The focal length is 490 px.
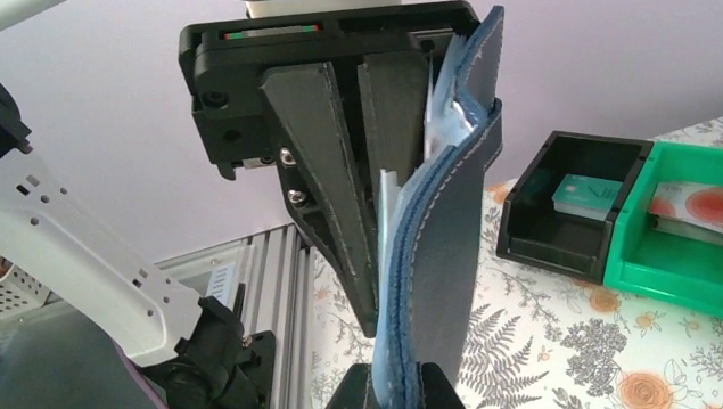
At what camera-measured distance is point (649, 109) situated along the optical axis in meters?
0.684

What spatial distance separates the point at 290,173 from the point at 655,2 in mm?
627

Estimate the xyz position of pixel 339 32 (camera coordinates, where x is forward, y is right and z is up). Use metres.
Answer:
(0.156, -0.007, 0.054)

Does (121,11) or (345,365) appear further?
(121,11)

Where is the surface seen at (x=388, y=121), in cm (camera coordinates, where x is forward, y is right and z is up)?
(14.2, 0.8, 2.4)

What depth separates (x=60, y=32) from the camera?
59.2 centimetres

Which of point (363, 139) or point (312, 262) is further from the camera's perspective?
point (312, 262)

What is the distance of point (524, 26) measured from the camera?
23.90 inches

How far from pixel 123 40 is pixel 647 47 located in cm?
66.4

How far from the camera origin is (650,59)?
2.098 feet

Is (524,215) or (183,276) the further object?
(183,276)

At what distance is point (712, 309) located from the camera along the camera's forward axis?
413 millimetres

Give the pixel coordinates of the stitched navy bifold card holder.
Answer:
(442, 258)

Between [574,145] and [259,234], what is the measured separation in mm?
485

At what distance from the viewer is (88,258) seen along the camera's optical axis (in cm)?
37.8

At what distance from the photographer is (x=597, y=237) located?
21.77 inches

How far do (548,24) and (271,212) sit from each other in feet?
1.551

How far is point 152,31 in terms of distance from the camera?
1.948ft
